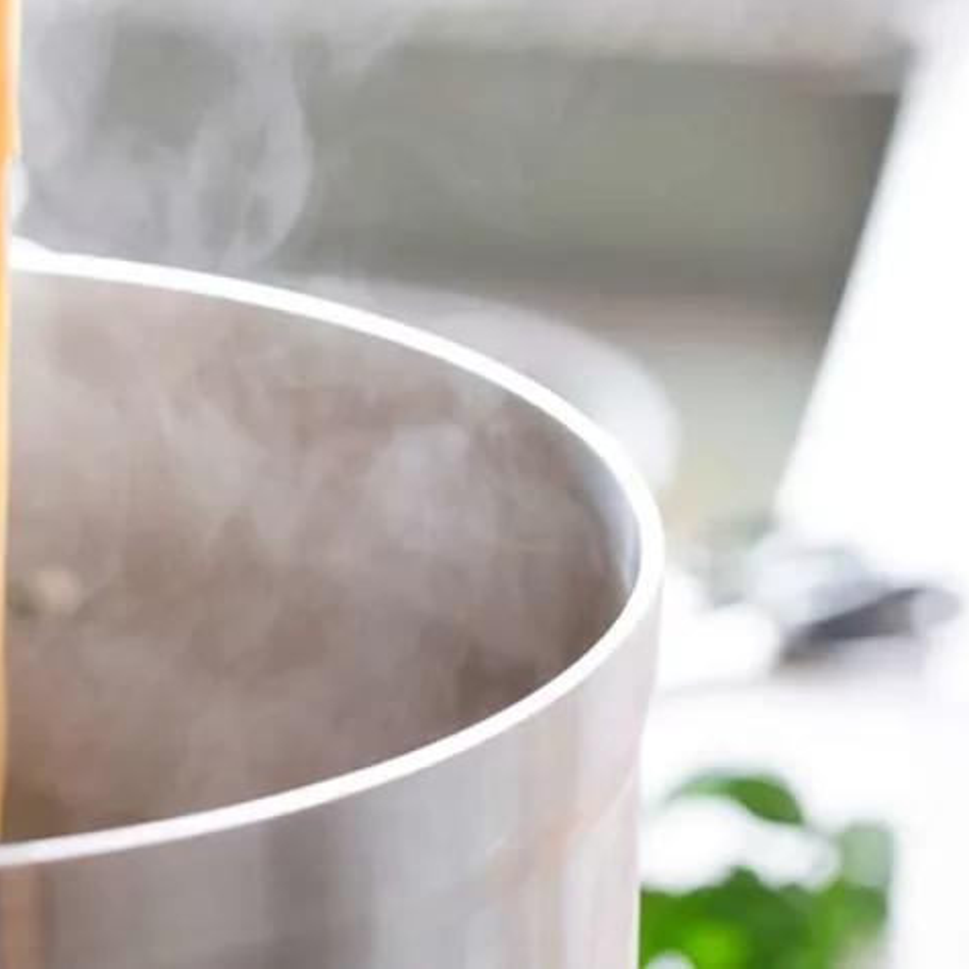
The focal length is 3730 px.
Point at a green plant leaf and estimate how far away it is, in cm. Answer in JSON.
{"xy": [745, 796], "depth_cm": 92.5}
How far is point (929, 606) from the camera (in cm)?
106.9
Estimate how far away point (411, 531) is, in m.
0.77
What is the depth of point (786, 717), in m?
1.04
